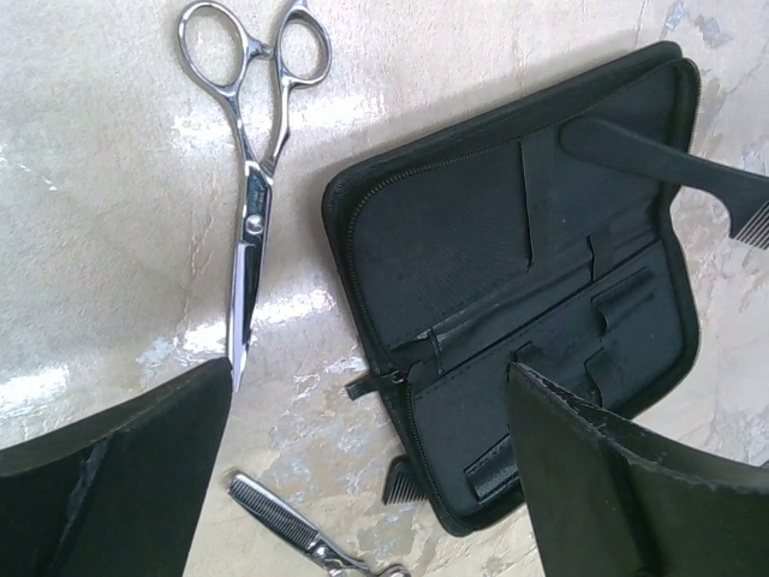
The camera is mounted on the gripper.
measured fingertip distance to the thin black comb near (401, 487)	14 centimeters
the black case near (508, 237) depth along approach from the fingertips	10 centimeters
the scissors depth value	18 centimeters
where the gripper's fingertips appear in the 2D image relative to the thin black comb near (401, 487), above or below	above
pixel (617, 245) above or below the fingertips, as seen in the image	above
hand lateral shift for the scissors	left by 4 centimeters
